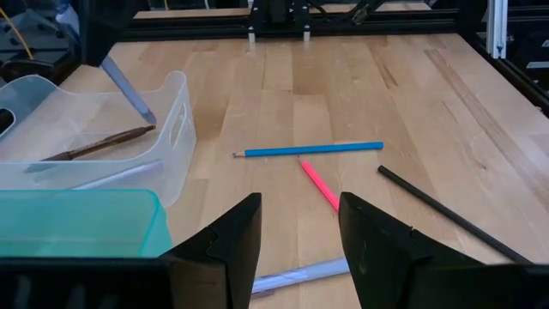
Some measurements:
- The dark pencil at pixel (407, 185) or the pink-red stick at pixel (332, 198) — which is the hand nearer to? Answer in JSON.
- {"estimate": "pink-red stick"}
- How far must the fingertips go to be at the blue pen at pixel (372, 145) in millimetres? Answer in JSON.
- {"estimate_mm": 236}
